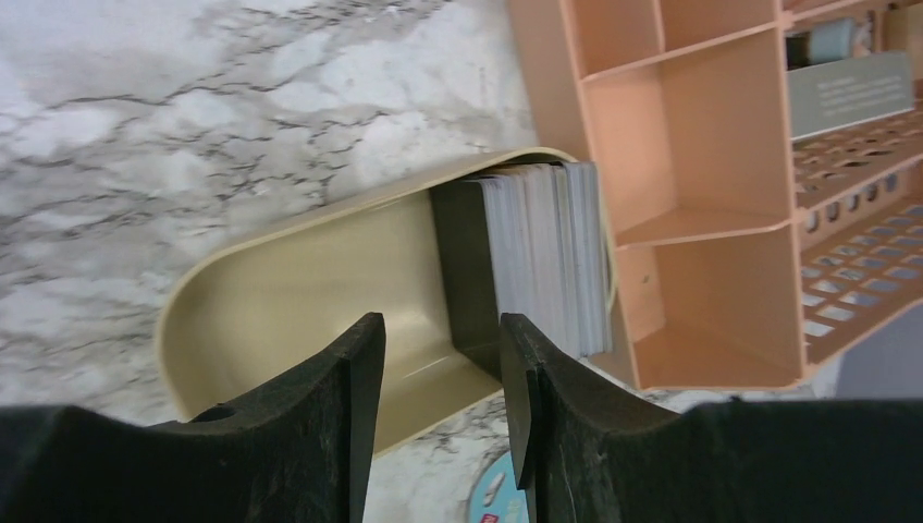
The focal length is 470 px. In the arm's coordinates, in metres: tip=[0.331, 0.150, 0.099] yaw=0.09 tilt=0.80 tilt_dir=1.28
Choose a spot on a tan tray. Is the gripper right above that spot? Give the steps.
Tan tray: at (277, 293)
Going straight down, the gripper lands at: (386, 280)
Offset right in the picture ≈ -0.048 m
Offset up in the picture ≈ -0.002 m
Picture right, in the arm's axes = (cos(yaw), sin(yaw)) = (cos(0.09), sin(0.09)) = (0.996, 0.090)
Picture up, in the arm's axes = (-sin(yaw), cos(yaw)) = (-0.090, 0.996)
Move = offset right × picture right + offset up × picture up = -0.048 × (0.996, 0.090) + (-0.002) × (-0.090, 0.996) = (-0.048, -0.006) m
New position = tip + move = (0.331, 0.150) + (-0.048, -0.006) = (0.283, 0.144) m
Distance to move = √((-0.048)² + (-0.006)²) = 0.048 m
Lined up (within 0.02 m)? 0.048 ≥ 0.02, so no
